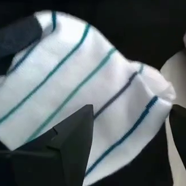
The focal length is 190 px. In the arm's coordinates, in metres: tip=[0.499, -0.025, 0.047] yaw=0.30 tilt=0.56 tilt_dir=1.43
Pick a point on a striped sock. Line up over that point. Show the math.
Striped sock: at (63, 95)
Where the gripper would land: (131, 115)
Offset right in the image ≈ -0.039 m
Offset up in the image ≈ 0.011 m
Image right, in the arm's axes = (cos(yaw), sin(yaw)) = (cos(0.30), sin(0.30)) = (0.955, 0.296)
Image up, in the arm's axes = (-sin(yaw), cos(yaw)) = (-0.296, 0.955)
Move = offset right × image right + offset up × image up = -0.039 × (0.955, 0.296) + 0.011 × (-0.296, 0.955) = (-0.041, -0.001) m
Goal = tip + move = (0.499, -0.025) + (-0.041, -0.001) = (0.458, -0.026) m
Distance to move = √((-0.041)² + (-0.001)²) = 0.041 m
Lined up already (within 0.02 m)? 0.041 ≥ 0.02, so no
